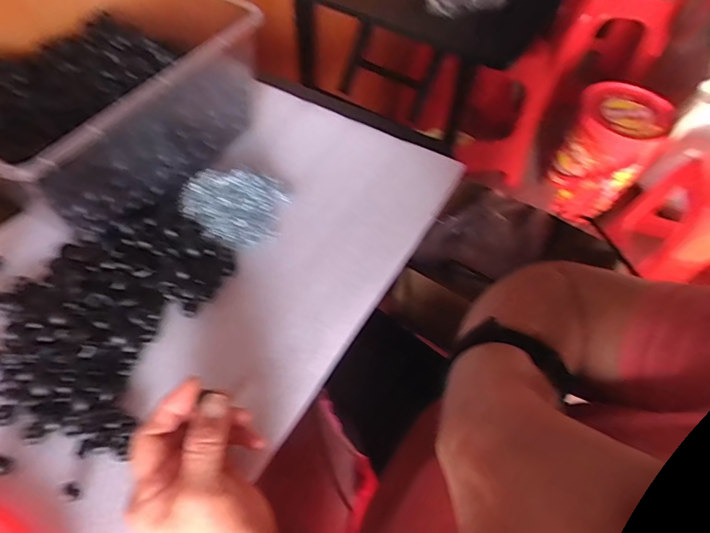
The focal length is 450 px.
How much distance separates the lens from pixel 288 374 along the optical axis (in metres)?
0.400

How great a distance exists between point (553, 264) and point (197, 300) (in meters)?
0.321

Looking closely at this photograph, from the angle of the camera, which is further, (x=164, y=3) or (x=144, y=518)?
(x=164, y=3)

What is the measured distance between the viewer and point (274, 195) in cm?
50.7

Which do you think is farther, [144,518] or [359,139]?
[359,139]

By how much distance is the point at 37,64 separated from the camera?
0.535 m

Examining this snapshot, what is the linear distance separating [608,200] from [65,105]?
149.2cm

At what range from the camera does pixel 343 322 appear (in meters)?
0.437

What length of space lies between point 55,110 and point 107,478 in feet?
1.358

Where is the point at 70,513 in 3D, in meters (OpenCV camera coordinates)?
(-0.209, 0.181, 0.333)

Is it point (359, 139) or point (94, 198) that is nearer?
point (94, 198)

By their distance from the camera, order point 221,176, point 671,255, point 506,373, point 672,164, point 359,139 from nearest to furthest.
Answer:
point 506,373 → point 221,176 → point 359,139 → point 671,255 → point 672,164

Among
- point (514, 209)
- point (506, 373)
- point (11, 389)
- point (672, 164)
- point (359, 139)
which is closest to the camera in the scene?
point (506, 373)

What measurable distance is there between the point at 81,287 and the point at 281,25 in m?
0.692

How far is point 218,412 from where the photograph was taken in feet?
1.021

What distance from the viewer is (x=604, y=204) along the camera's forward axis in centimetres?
149.2

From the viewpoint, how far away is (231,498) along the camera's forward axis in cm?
29.0

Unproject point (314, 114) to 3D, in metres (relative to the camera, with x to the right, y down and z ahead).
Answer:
(-0.052, -0.196, 0.586)

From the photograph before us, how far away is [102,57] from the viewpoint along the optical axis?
0.545 m

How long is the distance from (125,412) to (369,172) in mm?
353

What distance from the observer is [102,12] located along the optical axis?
0.578m

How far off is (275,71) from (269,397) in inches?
30.44

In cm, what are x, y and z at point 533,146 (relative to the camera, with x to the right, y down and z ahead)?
(56.8, -38.2, 144.2)
